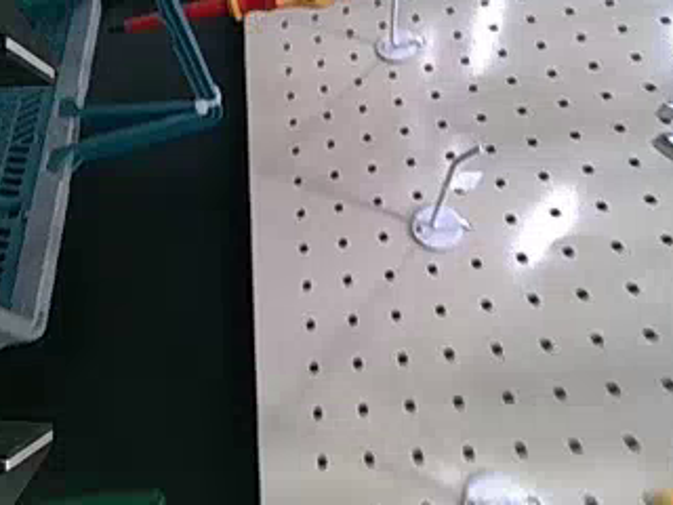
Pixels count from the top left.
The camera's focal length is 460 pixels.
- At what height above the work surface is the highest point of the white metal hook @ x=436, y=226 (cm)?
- It reaches 6.4 cm.
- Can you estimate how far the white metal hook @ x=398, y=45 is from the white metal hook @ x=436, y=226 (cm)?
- 17.3 cm or so.
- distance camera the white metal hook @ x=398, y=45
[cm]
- 38.5 cm from the camera.
